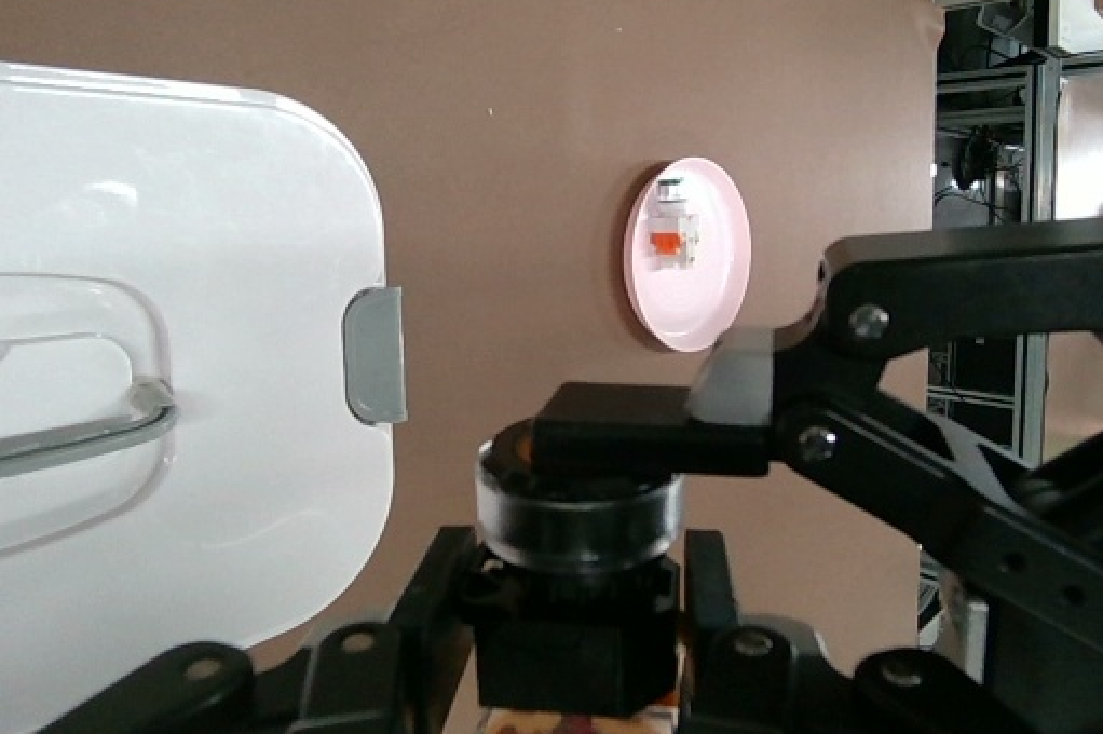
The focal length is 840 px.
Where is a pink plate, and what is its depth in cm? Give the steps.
Position in the image: (687, 305)
Opposite edges: (687, 158), (687, 350)
Apparent size = 350 - 158 = 192 px
Actual size ~ 18.3 cm
Depth = focal length * actual size / apparent size = 840 * 18.3 / 192 = 80.1 cm
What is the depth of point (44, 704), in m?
0.299
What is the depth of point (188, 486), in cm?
33.0
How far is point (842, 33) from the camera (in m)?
1.033
